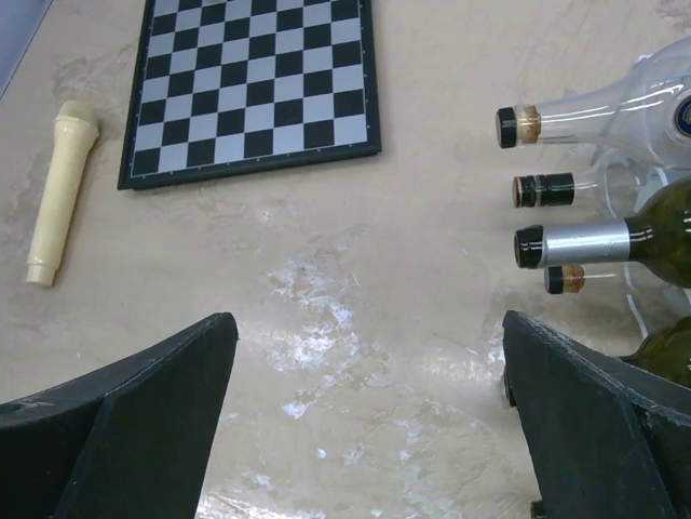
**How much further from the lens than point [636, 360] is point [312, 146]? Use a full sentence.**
The additional distance from the camera to point [312, 146], beyond point [636, 360], is 10 in.

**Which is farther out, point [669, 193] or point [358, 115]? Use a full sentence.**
From the camera's viewpoint, the farther of point [669, 193] and point [358, 115] is point [358, 115].

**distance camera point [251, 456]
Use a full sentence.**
From where the picture was taken, point [251, 456] is about 17 in away.

